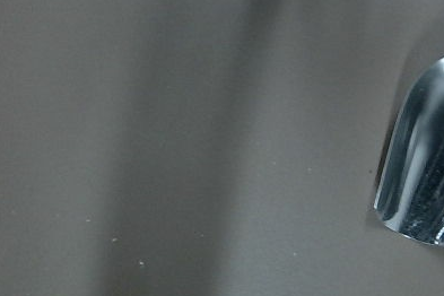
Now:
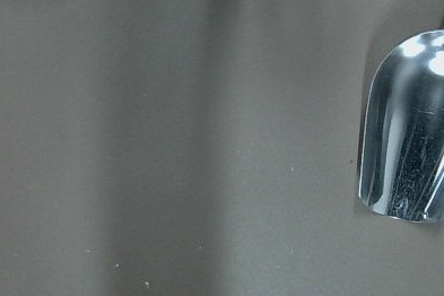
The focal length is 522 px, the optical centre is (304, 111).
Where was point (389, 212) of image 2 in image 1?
[401, 230]
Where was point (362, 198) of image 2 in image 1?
[376, 211]
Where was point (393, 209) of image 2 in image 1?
[406, 227]
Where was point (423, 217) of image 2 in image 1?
[435, 240]
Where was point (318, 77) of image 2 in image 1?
[350, 80]
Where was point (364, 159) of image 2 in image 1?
[385, 172]
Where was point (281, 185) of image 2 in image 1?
[296, 185]
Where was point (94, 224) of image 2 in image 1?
[99, 193]
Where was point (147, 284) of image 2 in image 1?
[142, 264]
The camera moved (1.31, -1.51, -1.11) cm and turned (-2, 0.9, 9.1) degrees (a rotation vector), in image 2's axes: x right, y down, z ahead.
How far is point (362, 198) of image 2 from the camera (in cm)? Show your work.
Same point in image 1: (376, 211)
Lens distortion: small
Without the rotation = (376, 211) rotated by (2, -0.9, -9.1) degrees = (381, 180)
Disparity in x = 381 - 362 = 19 px
Pixels from centre = 381 - 304 = 77 px
Depth = (focal length * move right - pixels from centre * move ahead) / disparity = (522 * 1.31 - 77 * (-1.11)) / 19 = (683.82 - (-85.47)) / 19 = 769.29 / 19 = 40.5 cm
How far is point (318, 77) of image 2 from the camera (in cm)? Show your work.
Same point in image 1: (350, 80)
Lens distortion: small
Without the rotation = (350, 80) rotated by (2, -0.9, -9.1) degrees = (335, 56)
Disparity in y = 56 - 77 = -21 px
Pixels from centre = 56 - 111 = -55 px
Depth = (focal length * move down - pixels from centre * move ahead) / disparity = (522 * (-1.51) - (-55) * (-1.11)) / (-21) = (-788.22 - 61.05) / (-21) = -849.27 / (-21) = 40.4 cm
